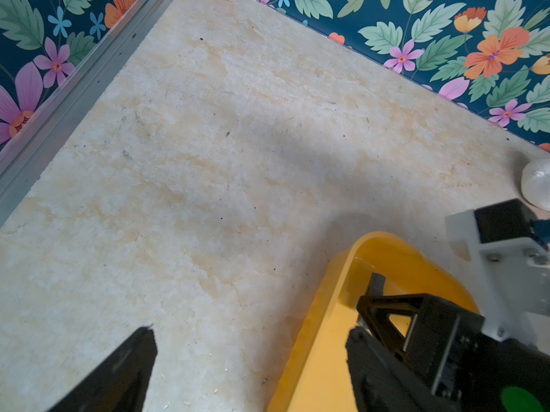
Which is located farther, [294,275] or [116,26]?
[116,26]

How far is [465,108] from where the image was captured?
0.52 m

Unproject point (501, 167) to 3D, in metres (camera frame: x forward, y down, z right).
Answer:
(0.461, -0.066, 0.411)

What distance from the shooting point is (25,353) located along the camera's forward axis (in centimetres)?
18.3

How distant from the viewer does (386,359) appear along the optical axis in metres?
0.08

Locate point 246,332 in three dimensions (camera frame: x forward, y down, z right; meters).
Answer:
(0.241, 0.125, -0.031)

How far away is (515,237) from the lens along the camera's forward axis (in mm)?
163

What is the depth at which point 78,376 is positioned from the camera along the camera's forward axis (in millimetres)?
189

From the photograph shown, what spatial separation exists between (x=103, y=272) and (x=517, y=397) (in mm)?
309

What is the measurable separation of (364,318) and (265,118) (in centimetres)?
26.8

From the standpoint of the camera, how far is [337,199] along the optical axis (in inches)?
13.04

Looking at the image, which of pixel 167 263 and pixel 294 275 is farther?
pixel 294 275

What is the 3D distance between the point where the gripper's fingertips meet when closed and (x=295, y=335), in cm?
18.3

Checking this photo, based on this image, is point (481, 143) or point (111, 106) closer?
point (111, 106)

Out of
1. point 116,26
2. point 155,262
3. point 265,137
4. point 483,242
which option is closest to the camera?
point 483,242

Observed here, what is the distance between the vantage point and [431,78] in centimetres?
48.7

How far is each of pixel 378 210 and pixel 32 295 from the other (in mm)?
410

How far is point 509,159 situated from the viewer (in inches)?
18.69

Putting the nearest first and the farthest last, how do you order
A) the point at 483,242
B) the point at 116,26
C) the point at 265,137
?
the point at 483,242, the point at 265,137, the point at 116,26

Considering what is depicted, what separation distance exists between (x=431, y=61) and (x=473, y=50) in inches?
2.29

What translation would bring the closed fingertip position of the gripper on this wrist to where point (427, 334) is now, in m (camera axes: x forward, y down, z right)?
(0.067, 0.029, 0.108)

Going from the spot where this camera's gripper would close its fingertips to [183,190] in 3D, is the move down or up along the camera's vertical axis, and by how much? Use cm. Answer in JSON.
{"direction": "up", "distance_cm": 6.9}

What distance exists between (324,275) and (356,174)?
0.15 metres

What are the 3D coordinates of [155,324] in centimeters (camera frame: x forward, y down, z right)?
(21.8, 11.0, -11.9)

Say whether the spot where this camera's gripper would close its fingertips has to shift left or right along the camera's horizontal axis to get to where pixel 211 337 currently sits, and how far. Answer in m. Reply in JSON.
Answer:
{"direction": "left", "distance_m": 0.057}

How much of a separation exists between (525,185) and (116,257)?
2.061 ft

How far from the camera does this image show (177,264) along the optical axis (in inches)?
9.54
